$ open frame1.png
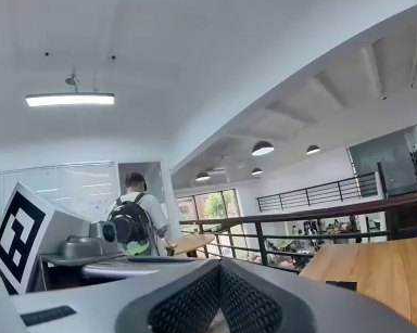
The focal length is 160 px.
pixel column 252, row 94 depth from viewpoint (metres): 1.59
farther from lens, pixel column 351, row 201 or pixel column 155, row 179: pixel column 351, row 201
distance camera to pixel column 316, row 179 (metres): 5.80
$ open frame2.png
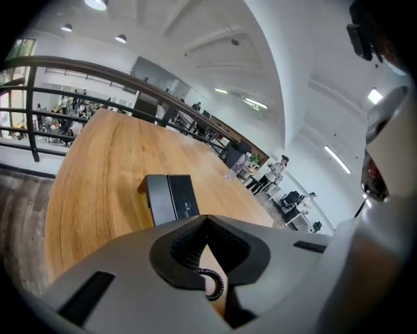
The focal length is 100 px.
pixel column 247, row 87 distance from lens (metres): 3.50
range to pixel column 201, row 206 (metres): 0.33
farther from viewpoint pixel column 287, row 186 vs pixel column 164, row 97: pixel column 287, row 186
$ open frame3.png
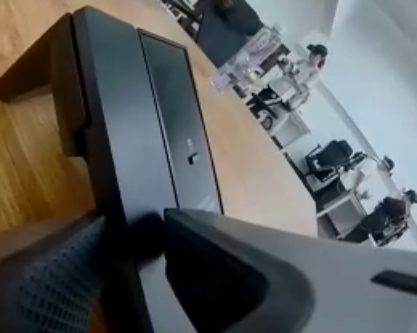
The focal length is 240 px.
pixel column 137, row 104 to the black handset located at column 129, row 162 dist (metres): 0.03
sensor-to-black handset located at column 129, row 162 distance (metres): 0.11
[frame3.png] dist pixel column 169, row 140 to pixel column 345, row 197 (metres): 4.79
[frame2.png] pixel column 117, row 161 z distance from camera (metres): 0.24
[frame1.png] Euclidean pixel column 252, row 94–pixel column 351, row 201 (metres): 6.09
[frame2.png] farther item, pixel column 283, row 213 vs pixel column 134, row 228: pixel column 283, row 213
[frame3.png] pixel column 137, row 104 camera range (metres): 0.10
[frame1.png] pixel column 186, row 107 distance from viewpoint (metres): 2.88
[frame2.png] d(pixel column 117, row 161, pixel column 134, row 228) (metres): 0.21
